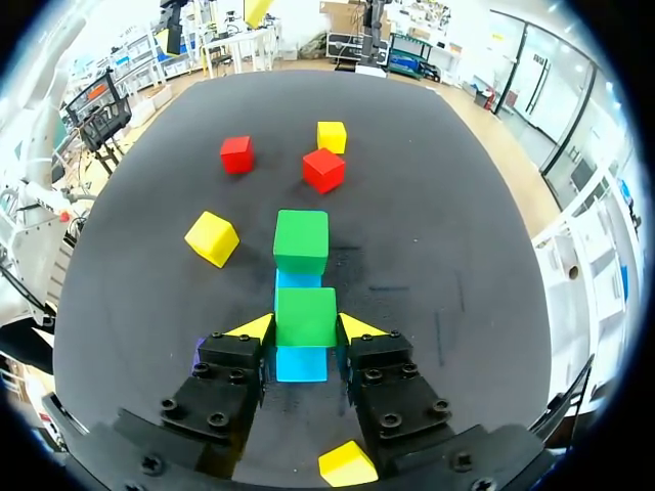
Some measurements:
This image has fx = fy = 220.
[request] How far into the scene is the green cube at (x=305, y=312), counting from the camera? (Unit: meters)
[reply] 0.098 m.
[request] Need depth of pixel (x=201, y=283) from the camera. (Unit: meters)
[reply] 0.165 m.
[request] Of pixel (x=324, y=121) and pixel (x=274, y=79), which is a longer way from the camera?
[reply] Pixel (x=274, y=79).
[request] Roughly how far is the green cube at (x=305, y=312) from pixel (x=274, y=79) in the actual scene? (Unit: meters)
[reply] 0.497 m.
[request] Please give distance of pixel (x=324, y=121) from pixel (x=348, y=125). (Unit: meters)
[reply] 0.035 m.
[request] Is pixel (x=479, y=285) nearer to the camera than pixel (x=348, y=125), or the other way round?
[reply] Pixel (x=479, y=285).
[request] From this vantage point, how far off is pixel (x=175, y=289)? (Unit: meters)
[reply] 0.160 m.
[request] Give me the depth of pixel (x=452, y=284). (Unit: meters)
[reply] 0.169 m.
